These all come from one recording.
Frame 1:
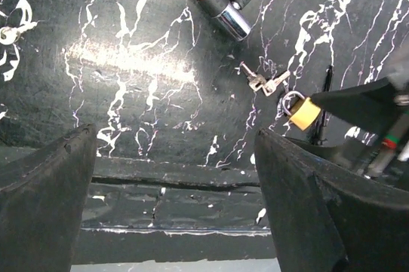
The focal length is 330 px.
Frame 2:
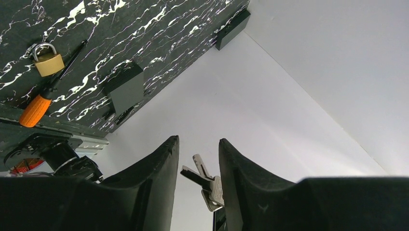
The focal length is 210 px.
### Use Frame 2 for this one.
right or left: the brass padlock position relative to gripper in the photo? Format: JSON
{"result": "left"}

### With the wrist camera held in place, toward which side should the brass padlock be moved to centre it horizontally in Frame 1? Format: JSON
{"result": "left"}

